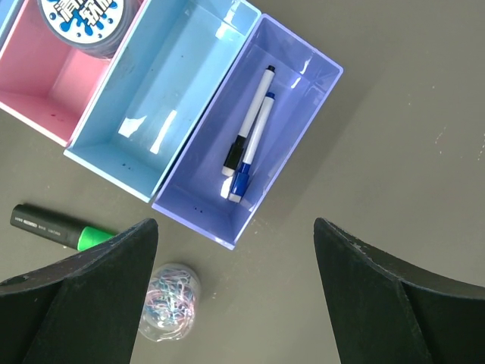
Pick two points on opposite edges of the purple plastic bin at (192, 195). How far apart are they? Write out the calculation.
Physical size: about 16.5 cm
Edge pixels: (191, 228), (304, 41)
Apparent size = sqrt((304 - 191)^2 + (228 - 41)^2) = 218 px
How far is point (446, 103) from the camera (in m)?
0.301
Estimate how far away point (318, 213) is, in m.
0.317
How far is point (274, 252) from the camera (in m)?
0.323
